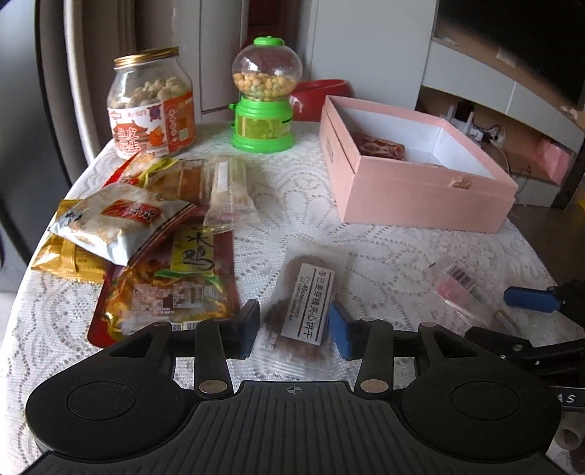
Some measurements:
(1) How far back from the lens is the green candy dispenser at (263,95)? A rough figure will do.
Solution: 12 in
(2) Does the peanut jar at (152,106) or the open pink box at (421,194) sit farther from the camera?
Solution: the peanut jar
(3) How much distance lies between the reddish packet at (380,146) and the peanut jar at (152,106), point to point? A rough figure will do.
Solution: 12 in
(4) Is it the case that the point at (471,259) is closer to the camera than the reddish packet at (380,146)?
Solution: yes
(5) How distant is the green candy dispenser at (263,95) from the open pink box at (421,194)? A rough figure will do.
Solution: 8 in
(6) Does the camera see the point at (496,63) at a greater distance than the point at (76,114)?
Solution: yes
